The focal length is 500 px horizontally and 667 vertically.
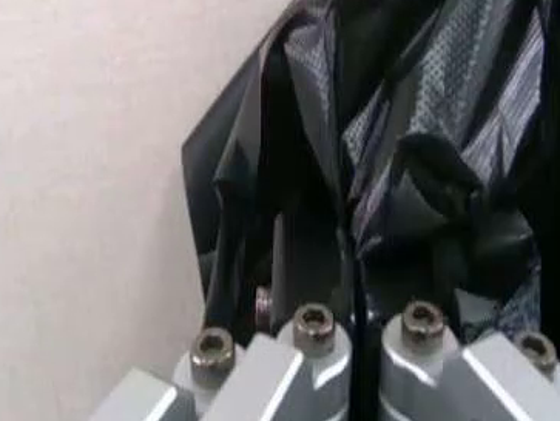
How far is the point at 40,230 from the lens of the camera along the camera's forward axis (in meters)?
0.220

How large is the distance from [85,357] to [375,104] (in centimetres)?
18.3

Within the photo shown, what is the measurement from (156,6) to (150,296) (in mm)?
99

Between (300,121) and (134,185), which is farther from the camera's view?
(134,185)

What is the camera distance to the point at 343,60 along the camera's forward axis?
4.45 inches

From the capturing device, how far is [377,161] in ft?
0.362

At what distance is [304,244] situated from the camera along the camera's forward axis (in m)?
0.113

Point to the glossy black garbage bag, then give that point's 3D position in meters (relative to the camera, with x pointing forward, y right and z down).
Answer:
[418, 114], at (0.107, 0.030, -0.016)

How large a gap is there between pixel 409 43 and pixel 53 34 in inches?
5.92

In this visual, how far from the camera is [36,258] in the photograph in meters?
0.223

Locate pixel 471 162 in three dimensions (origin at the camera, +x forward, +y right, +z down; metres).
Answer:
(0.110, 0.043, -0.008)

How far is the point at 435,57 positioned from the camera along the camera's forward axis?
0.109m

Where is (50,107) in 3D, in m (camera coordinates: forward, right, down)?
(0.207, -0.094, -0.032)

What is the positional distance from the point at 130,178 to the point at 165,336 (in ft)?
0.202

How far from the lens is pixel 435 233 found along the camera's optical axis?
0.110 meters

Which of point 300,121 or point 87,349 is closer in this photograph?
point 300,121

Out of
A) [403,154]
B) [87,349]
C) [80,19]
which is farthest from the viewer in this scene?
[87,349]

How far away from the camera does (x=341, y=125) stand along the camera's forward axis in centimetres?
11.4
